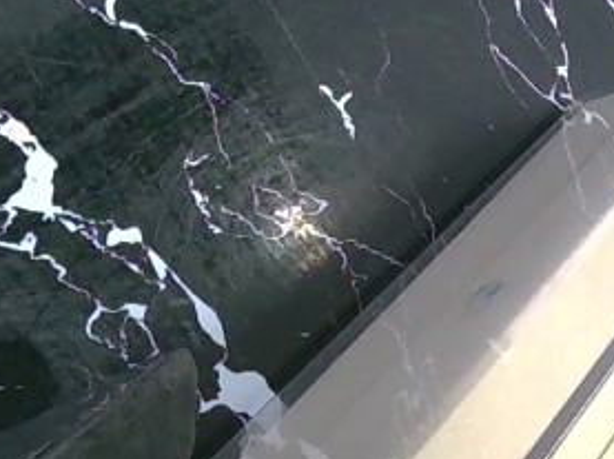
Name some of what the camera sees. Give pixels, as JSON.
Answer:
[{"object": "clear lid", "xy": [484, 393]}]

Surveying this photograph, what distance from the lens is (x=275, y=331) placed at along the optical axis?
0.720 ft

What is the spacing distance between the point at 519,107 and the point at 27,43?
0.479 feet

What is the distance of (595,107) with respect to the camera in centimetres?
27.2

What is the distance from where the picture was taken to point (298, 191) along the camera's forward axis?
0.749ft

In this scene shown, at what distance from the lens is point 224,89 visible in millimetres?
222

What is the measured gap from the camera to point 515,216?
226 millimetres

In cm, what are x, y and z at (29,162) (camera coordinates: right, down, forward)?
(-5.8, -1.4, 19.7)

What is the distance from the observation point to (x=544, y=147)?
0.875 feet

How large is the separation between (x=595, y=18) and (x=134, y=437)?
0.237 metres

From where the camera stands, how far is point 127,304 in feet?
0.665

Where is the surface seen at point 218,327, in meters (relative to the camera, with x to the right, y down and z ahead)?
(-0.020, 0.023, 0.213)

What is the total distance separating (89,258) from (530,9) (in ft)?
0.542

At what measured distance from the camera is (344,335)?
227 mm
